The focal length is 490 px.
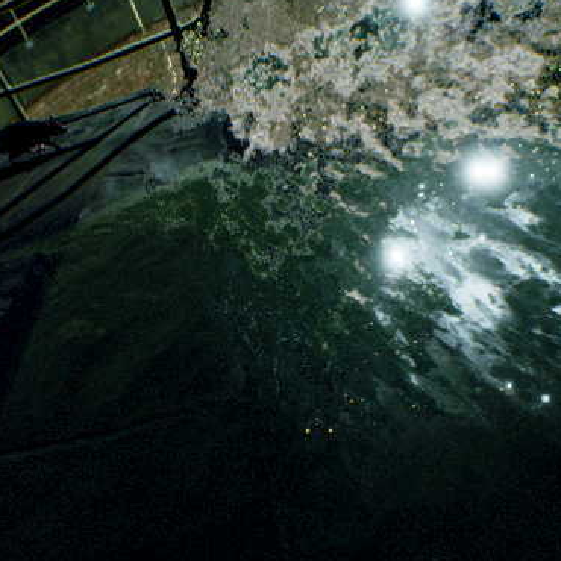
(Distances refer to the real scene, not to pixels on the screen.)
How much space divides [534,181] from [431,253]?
17.5 inches

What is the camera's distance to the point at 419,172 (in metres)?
2.03

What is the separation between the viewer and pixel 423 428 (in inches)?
46.2

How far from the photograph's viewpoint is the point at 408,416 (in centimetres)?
121

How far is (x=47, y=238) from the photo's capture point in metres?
2.05

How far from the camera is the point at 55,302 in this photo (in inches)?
65.0

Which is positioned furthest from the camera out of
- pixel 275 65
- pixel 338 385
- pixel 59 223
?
pixel 275 65

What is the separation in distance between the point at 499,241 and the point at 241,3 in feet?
32.4

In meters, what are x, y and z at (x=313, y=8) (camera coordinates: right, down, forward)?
(0.48, -4.99, 10.05)

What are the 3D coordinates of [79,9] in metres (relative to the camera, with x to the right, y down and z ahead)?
(-3.45, -4.52, 8.43)

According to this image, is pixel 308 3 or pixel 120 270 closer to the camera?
pixel 120 270

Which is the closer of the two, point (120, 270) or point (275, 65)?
point (120, 270)

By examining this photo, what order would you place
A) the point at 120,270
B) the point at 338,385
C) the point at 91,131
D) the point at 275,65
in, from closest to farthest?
the point at 338,385 → the point at 120,270 → the point at 91,131 → the point at 275,65

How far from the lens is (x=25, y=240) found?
2.11 m

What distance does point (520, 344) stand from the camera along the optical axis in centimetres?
130

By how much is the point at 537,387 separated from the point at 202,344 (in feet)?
2.73

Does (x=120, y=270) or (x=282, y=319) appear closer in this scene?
(x=282, y=319)

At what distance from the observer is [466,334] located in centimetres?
136

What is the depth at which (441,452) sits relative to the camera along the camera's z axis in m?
1.12

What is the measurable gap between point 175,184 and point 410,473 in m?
1.64

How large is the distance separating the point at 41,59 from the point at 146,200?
24.3 feet

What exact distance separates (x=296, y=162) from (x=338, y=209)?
2.03 ft

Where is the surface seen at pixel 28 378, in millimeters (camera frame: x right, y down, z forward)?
(-778, 300, 1366)
